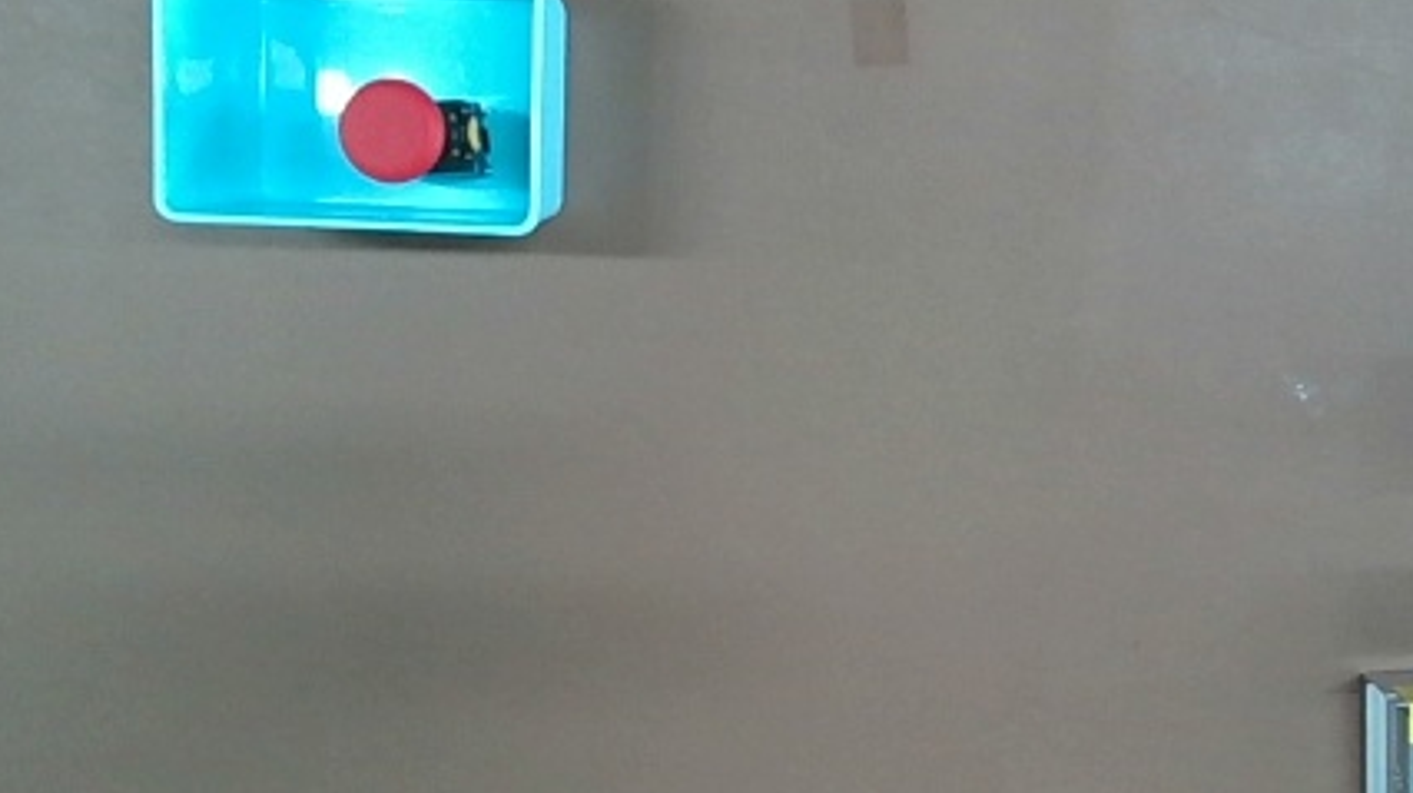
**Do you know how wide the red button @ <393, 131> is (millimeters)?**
~37 millimeters

